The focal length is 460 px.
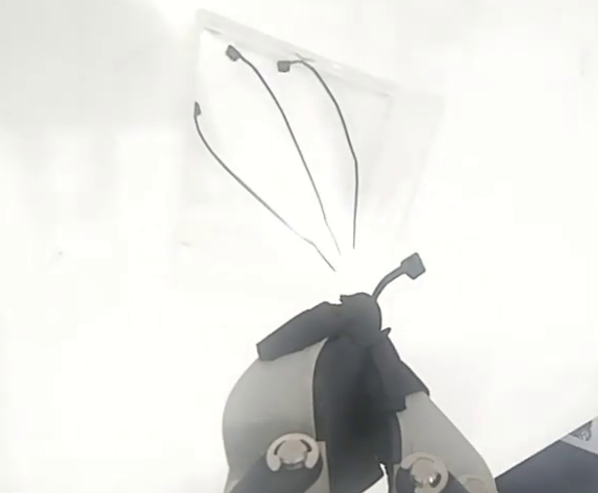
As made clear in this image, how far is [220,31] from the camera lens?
212 mm

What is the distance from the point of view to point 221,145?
224 mm

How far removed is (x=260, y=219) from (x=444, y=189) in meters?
0.098

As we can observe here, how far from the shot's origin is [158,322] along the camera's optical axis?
9.57 inches

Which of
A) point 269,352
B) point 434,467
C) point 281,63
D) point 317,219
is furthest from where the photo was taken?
point 317,219

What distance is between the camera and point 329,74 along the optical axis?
22.4 cm

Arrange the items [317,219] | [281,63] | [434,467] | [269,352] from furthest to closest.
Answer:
[317,219] → [281,63] → [269,352] → [434,467]

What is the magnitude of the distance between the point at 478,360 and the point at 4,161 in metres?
0.275

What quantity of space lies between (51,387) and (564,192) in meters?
0.299

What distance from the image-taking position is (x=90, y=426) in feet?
0.830

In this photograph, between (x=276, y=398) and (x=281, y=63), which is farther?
(x=281, y=63)

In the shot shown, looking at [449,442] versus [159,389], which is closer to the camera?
[449,442]

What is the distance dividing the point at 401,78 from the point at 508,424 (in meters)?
0.268

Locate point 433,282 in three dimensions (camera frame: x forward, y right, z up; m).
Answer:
(0.271, 0.082, -0.024)

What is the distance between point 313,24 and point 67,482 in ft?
0.868

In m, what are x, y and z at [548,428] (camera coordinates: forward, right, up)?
(0.347, 0.215, -0.156)

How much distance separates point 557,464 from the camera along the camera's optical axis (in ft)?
1.821

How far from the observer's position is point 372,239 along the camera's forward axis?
253 millimetres

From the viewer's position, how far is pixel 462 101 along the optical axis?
240 mm

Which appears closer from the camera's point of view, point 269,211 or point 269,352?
point 269,352

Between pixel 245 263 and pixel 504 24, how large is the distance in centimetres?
16.5

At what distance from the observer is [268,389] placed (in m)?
0.101

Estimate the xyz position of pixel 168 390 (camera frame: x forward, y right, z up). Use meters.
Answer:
(0.256, -0.070, -0.082)
